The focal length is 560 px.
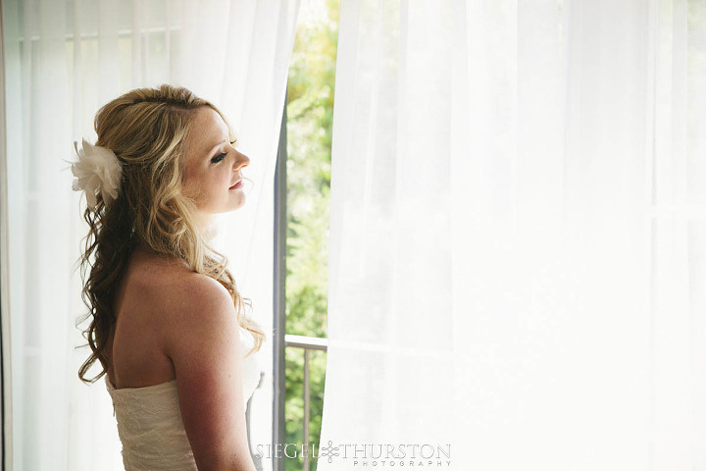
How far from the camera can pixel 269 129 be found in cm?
189

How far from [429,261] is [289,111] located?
5492mm

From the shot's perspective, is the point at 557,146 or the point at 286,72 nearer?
the point at 557,146

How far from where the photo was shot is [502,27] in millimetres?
1588

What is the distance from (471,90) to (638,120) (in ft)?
1.46

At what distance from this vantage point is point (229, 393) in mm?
1199

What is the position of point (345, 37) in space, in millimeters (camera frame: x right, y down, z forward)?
(-23, -614, 1745)

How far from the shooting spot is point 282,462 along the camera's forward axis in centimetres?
221

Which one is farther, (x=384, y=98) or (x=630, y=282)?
(x=384, y=98)

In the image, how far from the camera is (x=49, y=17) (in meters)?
2.32

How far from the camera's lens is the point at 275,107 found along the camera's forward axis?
1.88 meters

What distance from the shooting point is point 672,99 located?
1.42 meters

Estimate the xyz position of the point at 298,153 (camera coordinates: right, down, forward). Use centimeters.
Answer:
(-66, -100, 685)

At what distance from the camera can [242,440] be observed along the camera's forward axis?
122 centimetres

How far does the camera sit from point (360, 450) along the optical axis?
5.74 ft

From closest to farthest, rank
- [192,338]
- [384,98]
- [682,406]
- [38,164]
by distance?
1. [192,338]
2. [682,406]
3. [384,98]
4. [38,164]

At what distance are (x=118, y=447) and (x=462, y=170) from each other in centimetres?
175

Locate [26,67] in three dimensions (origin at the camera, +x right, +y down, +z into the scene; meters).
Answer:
(-1.39, -0.72, 2.40)

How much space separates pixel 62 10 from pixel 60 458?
189 centimetres

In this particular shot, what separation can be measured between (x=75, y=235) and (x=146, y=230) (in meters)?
1.18

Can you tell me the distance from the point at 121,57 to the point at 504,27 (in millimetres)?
1478

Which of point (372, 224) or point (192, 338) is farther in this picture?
point (372, 224)

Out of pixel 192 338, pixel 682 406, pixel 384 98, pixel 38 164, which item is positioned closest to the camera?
pixel 192 338
